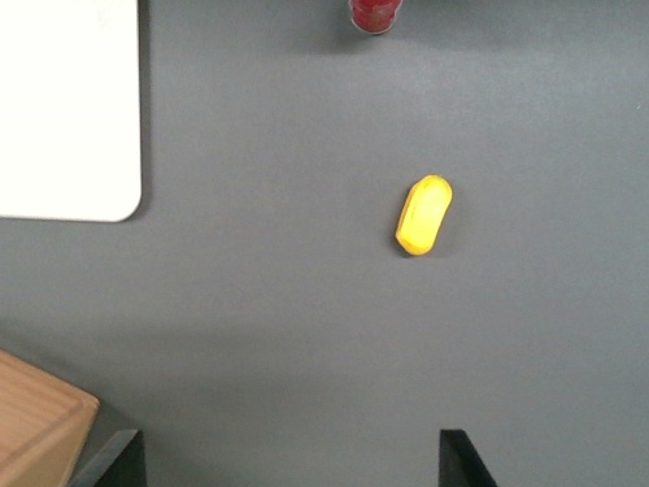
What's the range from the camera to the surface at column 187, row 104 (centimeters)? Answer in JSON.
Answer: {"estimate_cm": 54.1}
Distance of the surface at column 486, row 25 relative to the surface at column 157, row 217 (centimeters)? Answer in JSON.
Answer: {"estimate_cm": 40.3}
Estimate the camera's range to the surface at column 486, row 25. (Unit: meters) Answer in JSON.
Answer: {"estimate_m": 0.520}
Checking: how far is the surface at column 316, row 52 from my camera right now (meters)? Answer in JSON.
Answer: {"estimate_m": 0.529}
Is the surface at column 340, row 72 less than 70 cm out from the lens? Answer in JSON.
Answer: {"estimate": true}
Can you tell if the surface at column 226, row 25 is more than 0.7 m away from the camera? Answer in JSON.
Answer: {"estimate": false}
